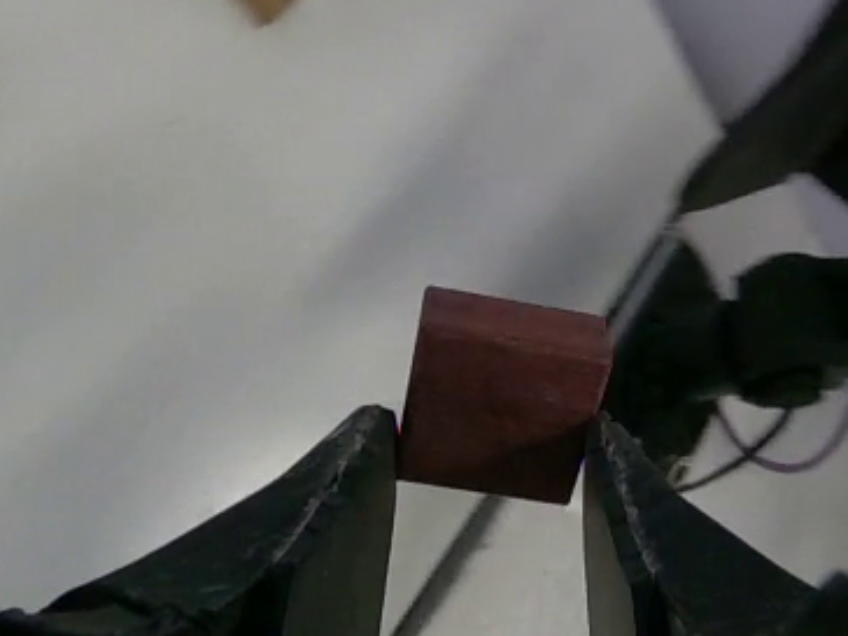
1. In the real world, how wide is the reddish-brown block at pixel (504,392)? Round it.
0.03 metres
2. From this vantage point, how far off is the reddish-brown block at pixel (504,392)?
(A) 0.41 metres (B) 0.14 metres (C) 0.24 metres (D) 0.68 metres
(B)
